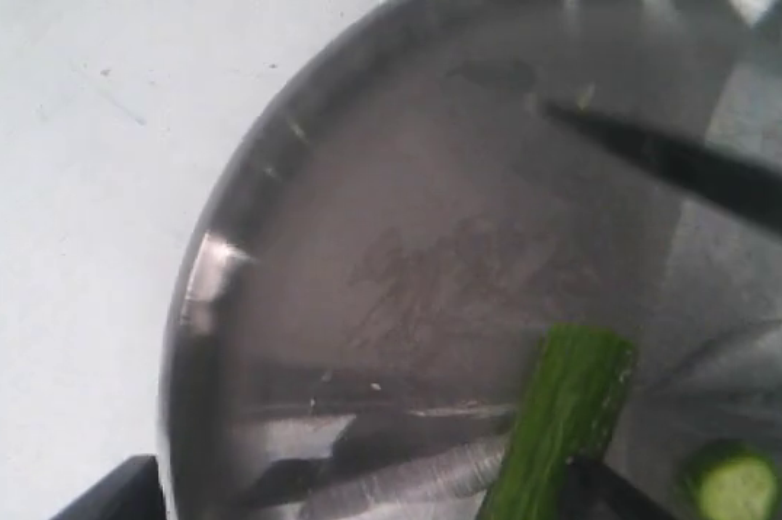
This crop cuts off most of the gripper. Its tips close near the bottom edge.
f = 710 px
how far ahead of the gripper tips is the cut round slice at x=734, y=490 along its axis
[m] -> roughly 0.068 m
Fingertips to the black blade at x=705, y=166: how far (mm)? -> roughly 156 mm
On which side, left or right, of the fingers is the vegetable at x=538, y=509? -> right
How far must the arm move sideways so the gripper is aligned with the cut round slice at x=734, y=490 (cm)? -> 10.3 cm right
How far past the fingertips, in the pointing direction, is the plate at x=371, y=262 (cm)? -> roughly 10.1 cm
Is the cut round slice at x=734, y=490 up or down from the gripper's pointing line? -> down
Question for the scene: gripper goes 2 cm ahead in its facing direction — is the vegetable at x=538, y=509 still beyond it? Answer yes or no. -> yes
